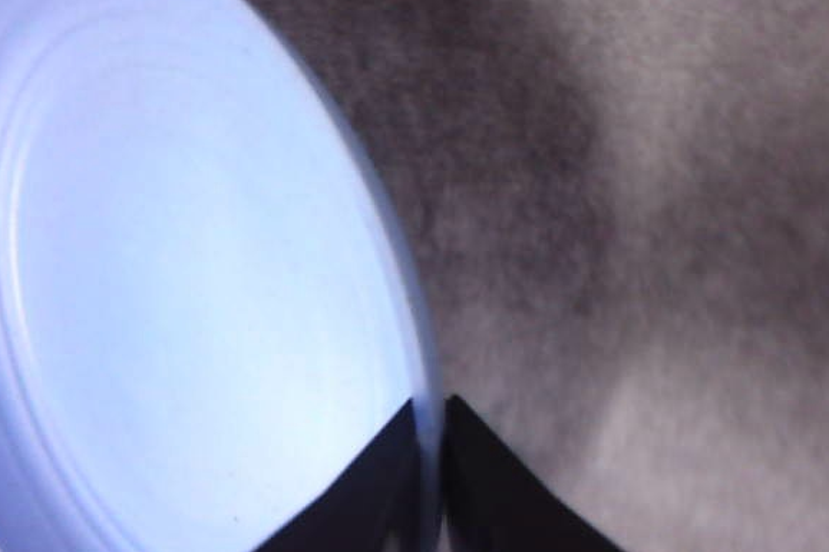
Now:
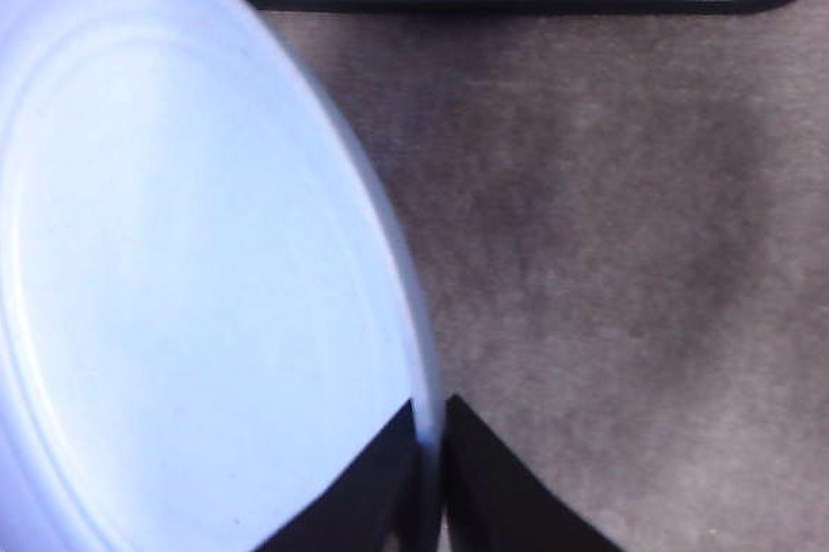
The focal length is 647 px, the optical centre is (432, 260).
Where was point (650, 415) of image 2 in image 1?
[601, 416]
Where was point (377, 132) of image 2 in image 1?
hidden
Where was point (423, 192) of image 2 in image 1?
hidden
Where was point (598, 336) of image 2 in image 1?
[532, 309]
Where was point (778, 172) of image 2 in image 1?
[800, 67]
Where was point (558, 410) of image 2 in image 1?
[483, 403]
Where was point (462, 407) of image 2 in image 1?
on the gripper
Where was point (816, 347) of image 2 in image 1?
out of view
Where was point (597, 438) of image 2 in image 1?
[533, 440]
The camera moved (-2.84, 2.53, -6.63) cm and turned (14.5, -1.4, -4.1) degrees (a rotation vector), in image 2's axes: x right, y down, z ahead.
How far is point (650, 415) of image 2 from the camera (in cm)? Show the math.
Match in image 1: (601, 416)
Lens distortion: small
Without the rotation = (601, 416) rotated by (-14.5, 1.4, 4.1) degrees = (618, 621)
Parallax in y = 621 − 415 = 206 px
Pixels from centre = 621 − 260 = 361 px
Depth = (focal length × move down − pixels from centre × move ahead) ÷ parallax = (647 × 2.53 − 361 × (-6.63)) ÷ 206 = (1636.91 − (-2393.43)) ÷ 206 = 4030.34 ÷ 206 = 19.6 cm
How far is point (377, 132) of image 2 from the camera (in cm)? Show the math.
Match in image 1: hidden, so can't triangulate
Depth ≈ 25.6 cm
